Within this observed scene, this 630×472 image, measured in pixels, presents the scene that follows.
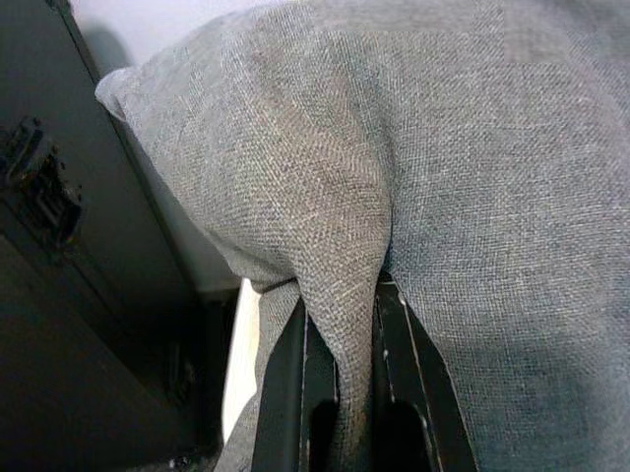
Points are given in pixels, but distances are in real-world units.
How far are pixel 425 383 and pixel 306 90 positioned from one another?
7.6 centimetres

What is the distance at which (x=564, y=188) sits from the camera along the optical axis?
98 mm

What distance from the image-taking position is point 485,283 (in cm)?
9.7

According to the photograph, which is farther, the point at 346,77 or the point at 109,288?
the point at 109,288

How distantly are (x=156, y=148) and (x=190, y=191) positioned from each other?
0.03m

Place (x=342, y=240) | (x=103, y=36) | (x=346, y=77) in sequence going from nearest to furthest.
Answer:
(x=342, y=240)
(x=346, y=77)
(x=103, y=36)

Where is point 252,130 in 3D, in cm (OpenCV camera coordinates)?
(-1.6, -2.5, 9.6)

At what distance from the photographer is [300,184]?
0.284ft

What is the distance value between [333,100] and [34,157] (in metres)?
0.41

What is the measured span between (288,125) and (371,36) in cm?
4.1

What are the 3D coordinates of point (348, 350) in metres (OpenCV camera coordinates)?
(0.006, 0.021, 0.073)

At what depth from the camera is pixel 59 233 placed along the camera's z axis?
1.346 ft

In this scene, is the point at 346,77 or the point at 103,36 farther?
the point at 103,36

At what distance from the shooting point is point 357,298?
78 millimetres

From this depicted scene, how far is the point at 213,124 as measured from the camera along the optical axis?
0.11 meters

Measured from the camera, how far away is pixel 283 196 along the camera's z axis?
0.282 feet

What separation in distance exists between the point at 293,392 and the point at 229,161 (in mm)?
56

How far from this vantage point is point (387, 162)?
0.11 metres

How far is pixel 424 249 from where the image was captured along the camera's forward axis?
10.3cm

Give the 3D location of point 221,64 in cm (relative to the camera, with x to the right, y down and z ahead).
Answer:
(-2.8, -4.9, 11.5)

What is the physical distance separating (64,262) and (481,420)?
435 millimetres

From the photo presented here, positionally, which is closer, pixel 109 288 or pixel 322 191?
pixel 322 191

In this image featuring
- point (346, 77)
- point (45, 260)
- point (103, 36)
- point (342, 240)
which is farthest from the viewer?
point (103, 36)
